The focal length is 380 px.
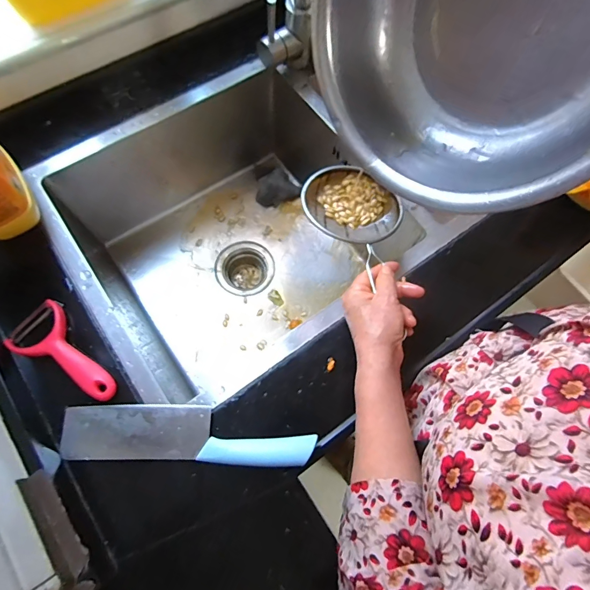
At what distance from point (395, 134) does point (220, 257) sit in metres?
0.390

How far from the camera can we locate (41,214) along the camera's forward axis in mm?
500

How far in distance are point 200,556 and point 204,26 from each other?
2.359 feet

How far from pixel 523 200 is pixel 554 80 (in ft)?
0.459

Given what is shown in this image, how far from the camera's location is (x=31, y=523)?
0.335 meters

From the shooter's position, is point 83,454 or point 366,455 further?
point 83,454

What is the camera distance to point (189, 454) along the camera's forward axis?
0.408 meters

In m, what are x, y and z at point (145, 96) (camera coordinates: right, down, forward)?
(-0.240, -0.318, 0.603)

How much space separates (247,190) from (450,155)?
445mm

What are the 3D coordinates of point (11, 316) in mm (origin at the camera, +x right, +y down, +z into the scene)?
(-347, 27, 462)

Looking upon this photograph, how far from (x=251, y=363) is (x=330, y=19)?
19.55 inches

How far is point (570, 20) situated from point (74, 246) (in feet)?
1.954

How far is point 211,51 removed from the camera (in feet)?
1.980

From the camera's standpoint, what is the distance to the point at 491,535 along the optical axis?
0.203 m

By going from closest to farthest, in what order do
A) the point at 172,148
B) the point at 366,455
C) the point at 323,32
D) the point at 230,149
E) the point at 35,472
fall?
the point at 366,455
the point at 35,472
the point at 323,32
the point at 172,148
the point at 230,149

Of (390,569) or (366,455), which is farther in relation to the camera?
(366,455)

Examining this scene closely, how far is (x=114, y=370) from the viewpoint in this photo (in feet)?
1.445

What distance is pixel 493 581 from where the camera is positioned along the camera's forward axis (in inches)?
7.57

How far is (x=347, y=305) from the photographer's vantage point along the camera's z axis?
16.61 inches

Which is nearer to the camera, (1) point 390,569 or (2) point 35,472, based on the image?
(1) point 390,569

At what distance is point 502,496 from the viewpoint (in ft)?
0.679

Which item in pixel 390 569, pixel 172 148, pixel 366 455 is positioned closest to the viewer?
pixel 390 569

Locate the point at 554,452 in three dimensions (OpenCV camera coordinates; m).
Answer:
(0.142, 0.086, 0.206)
